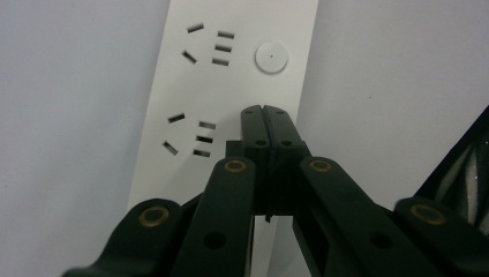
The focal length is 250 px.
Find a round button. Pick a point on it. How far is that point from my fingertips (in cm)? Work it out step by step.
Where the fingertips would meet: pixel (266, 143), depth ≈ 11.2 cm
Round button: pixel (271, 57), depth ≈ 11.8 cm
Ahead = object depth − fingertip depth = 11.8 − 11.2 = 0.6 cm
Right of the fingertips ≈ 0.3 cm
Down from the fingertips ≈ -4.0 cm
Distance = √(ahead² + right² + down²) = √(0.6² + 0.3² + (-4.0)²) = 4.1 cm
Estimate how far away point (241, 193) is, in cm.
6.4
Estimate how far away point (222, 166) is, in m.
0.075
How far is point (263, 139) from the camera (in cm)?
8.4
